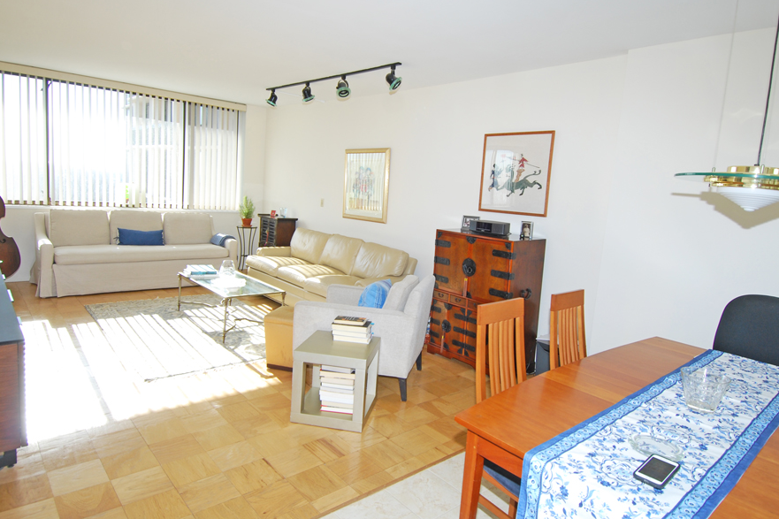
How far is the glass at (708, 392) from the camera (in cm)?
174.2
